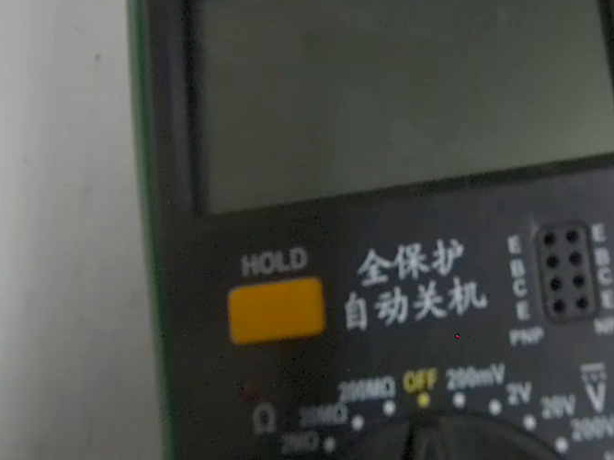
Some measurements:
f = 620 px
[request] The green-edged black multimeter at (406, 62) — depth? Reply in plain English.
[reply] Roughly 8.8 centimetres from the viewpoint.
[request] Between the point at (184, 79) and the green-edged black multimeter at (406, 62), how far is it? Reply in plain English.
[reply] Roughly 3.4 centimetres.
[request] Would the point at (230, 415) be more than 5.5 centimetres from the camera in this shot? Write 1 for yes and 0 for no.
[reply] 1
